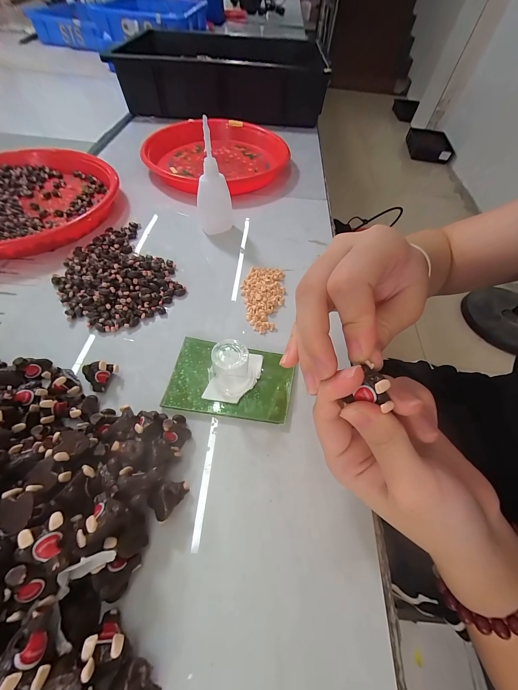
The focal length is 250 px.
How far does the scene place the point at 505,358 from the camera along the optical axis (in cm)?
119.1

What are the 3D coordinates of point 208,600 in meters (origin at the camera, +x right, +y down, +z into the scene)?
(-0.030, 0.149, 0.148)

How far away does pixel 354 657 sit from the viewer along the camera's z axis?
0.142m

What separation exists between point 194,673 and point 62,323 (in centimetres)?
27.4

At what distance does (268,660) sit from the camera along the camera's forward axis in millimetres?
140

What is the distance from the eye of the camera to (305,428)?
0.667 ft

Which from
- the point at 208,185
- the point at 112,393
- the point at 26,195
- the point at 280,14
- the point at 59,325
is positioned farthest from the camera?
the point at 280,14

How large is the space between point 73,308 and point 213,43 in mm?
836

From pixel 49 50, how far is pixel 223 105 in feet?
2.121

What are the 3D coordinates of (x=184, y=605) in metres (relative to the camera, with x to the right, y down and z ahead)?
(-0.043, 0.149, 0.145)

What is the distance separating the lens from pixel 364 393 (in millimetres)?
126

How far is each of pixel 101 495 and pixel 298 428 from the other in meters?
0.138

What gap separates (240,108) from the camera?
58.8cm

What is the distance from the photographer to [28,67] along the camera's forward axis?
758 millimetres

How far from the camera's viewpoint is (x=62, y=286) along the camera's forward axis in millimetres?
265

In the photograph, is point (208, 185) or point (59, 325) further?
point (208, 185)

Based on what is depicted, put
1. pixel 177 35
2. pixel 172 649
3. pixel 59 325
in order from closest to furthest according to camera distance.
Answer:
pixel 172 649, pixel 59 325, pixel 177 35

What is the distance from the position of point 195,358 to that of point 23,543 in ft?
0.480

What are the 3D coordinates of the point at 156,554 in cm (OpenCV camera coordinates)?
(-6.2, 12.8, 15.5)

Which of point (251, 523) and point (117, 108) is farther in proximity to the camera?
point (117, 108)

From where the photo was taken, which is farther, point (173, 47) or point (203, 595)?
point (173, 47)

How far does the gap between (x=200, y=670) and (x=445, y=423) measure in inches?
14.66

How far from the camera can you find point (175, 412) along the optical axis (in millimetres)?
205
